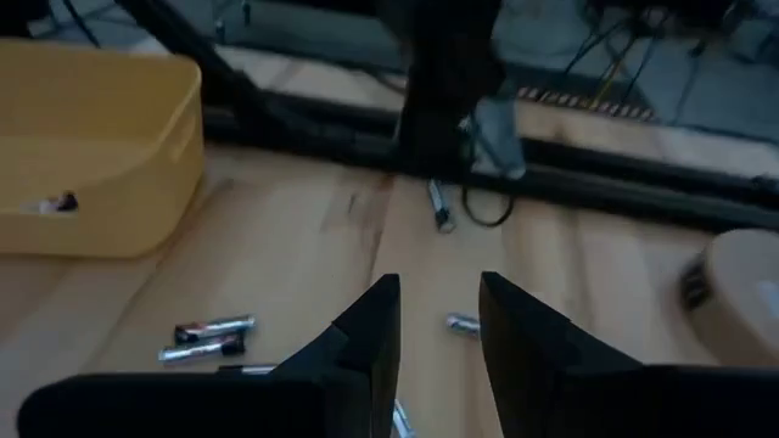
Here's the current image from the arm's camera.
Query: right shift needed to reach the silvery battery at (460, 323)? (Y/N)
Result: Y
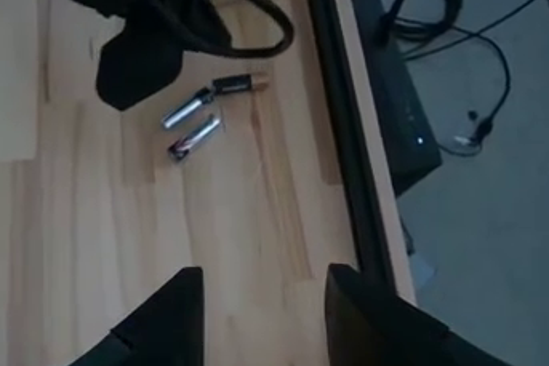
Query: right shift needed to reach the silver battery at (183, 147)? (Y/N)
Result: N
